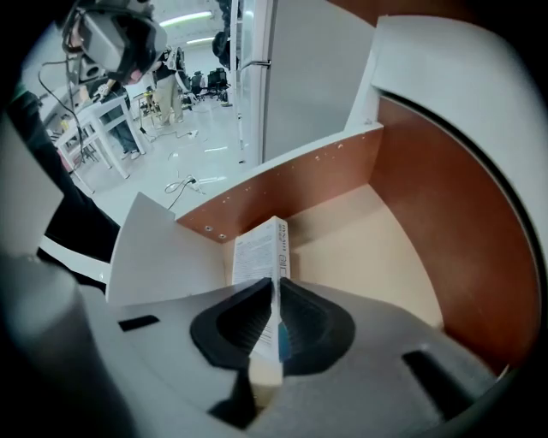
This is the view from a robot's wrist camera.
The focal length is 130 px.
Can you tell how much farther the camera is from the spot at (259, 125) than from the spot at (306, 157)?

30.0 centimeters

Can you tell how much farther the camera is from the spot at (351, 214) than from the spot at (253, 188)?

3.2 centimeters

Can you tell how much farther the camera is from the spot at (241, 168) than from the spot at (262, 227)?

83.1 centimeters

How far is the spot at (298, 272) from where the picture was taken?

16.0 centimeters

